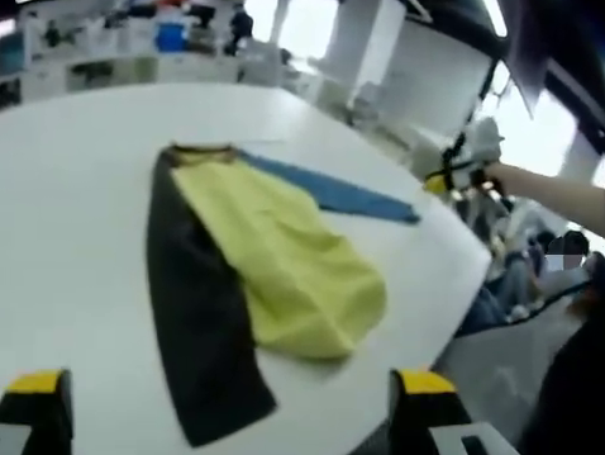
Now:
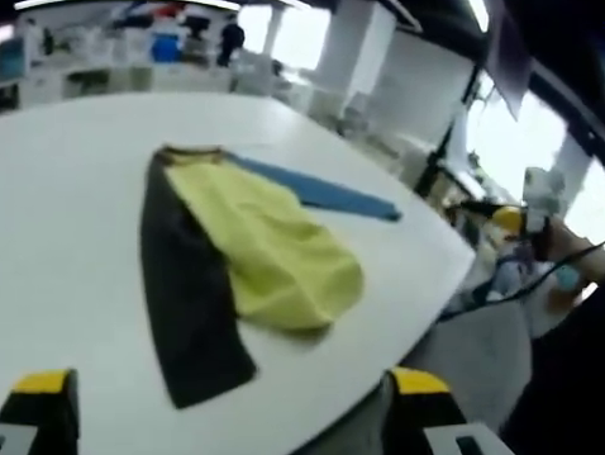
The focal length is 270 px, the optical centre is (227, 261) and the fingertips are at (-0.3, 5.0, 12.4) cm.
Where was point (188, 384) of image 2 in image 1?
[202, 420]
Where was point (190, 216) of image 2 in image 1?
[201, 226]
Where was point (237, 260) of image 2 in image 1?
[253, 278]
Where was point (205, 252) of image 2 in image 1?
[218, 269]
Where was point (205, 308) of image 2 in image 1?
[219, 336]
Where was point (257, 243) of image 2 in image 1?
[275, 259]
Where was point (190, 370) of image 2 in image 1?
[204, 404]
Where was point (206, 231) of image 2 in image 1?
[219, 244]
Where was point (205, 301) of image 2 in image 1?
[219, 327]
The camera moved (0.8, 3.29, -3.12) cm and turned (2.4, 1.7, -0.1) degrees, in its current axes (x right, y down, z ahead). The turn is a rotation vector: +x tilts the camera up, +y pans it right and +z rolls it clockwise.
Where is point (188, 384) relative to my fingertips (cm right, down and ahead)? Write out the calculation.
Match in image 1: (202, 420)
Lens distortion: too large to triangulate
Estimated depth ≈ 22.9 cm
Right of the camera ≈ -3.6 cm
Down from the camera ≈ 11.4 cm
From the fingertips = (right, down, depth) − fingertips = (-3.6, 11.4, 22.9) − (-0.3, 5.0, 12.4) = (-3.3, 6.4, 10.5) cm
Would the fingertips close on that exact spot? no
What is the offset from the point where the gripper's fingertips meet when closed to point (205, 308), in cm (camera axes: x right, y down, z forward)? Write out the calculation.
Match in image 1: (219, 336)
Lens distortion: small
With the camera's turn undone = (219, 336) rotated by (-2.4, -1.7, 0.1) degrees = (211, 348)
Parallax in y = 348 − 308 = 40 px
Pixels from centre = 348 − 261 = 87 px
Depth = (focal length × move down − pixels from centre × move ahead) ÷ parallax = (270 × 3.29 − 87 × (-3.12)) ÷ 40 = (888.3 − (-271.44)) ÷ 40 = 1159.74 ÷ 40 = 29.0 cm
Right of the camera ≈ -2.4 cm
Down from the camera ≈ 5.2 cm
From the fingertips = (right, down, depth) − fingertips = (-2.4, 5.2, 29.0) − (-0.3, 5.0, 12.4) = (-2.1, 0.2, 16.6) cm
Would the fingertips close on that exact spot? no
